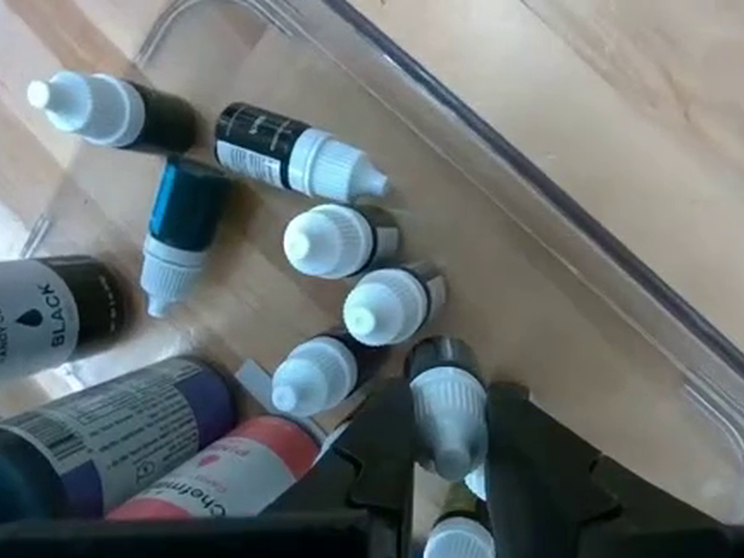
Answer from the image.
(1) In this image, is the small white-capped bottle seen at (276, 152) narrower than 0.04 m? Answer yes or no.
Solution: Yes
